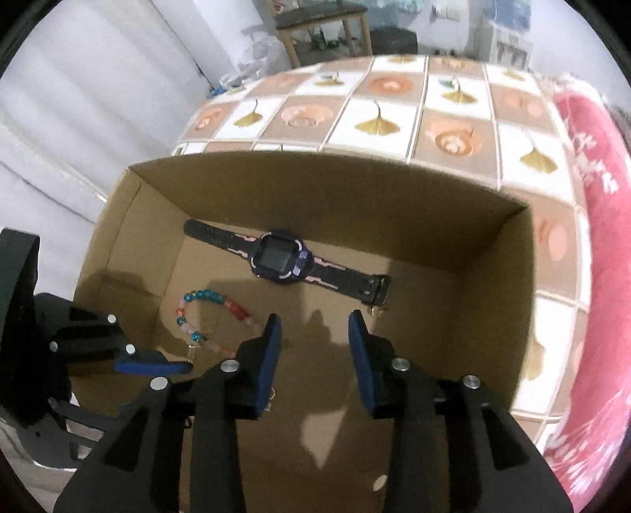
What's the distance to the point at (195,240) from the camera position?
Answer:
25.2 centimetres
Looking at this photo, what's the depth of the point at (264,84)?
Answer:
33.6 centimetres
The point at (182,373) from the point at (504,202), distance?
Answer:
21.8 centimetres
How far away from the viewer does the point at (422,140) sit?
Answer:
21.7 centimetres
